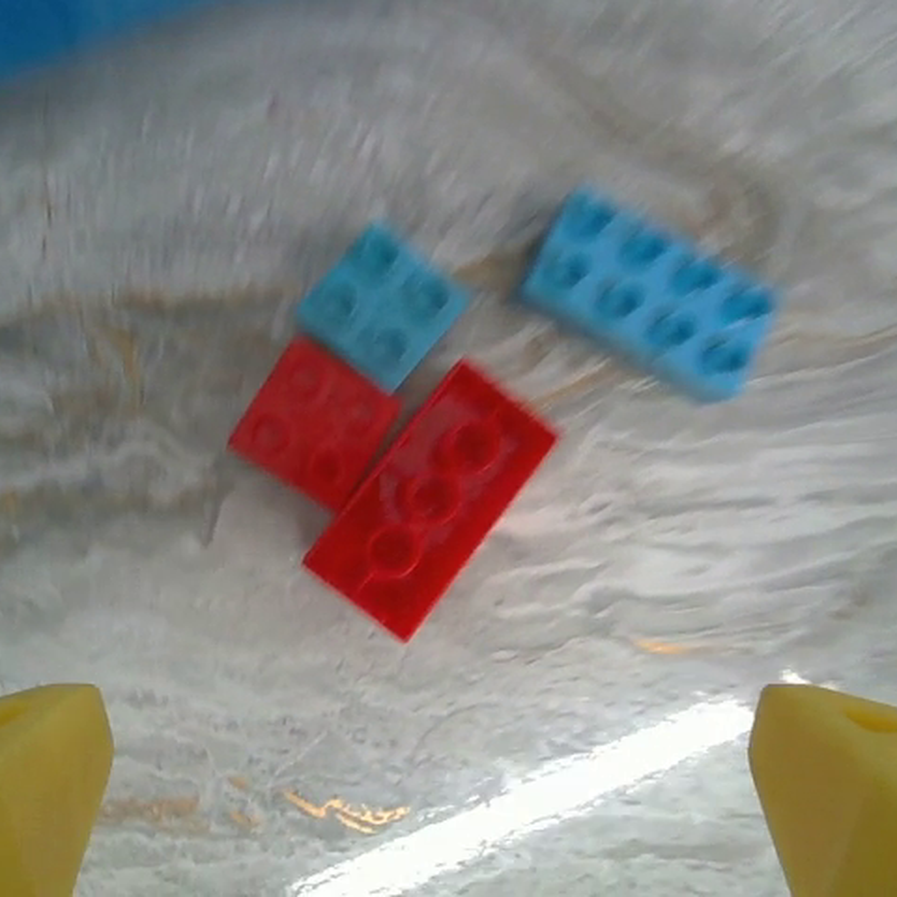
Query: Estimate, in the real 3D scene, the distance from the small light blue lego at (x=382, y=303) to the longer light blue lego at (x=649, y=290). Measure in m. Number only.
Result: 0.070
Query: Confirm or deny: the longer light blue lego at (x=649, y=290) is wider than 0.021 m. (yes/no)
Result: yes
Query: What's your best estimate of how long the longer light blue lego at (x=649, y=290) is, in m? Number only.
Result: 0.063
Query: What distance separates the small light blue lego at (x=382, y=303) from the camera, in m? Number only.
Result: 0.182
